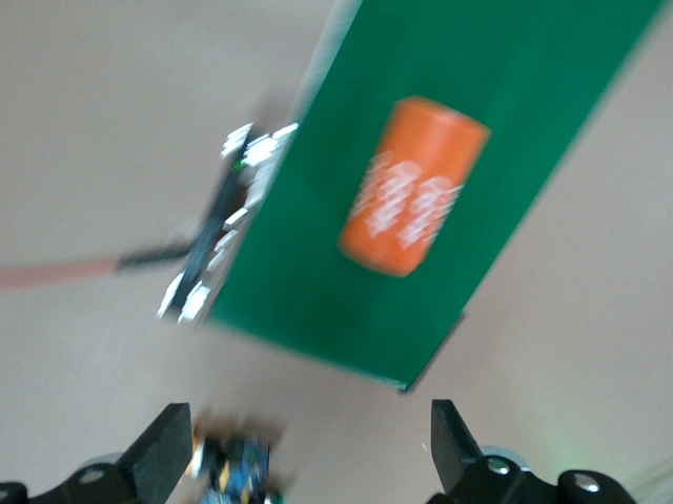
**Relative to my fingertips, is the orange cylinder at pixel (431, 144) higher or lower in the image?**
The orange cylinder at pixel (431, 144) is higher in the image.

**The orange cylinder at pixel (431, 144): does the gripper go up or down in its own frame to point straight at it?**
You'd move up.

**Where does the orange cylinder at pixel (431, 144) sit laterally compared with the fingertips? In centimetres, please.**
That's 5.4 centimetres right.

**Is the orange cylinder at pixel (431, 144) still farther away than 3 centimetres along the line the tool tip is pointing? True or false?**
True.

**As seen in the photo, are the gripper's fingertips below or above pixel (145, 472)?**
In the photo, the gripper's fingertips are above pixel (145, 472).

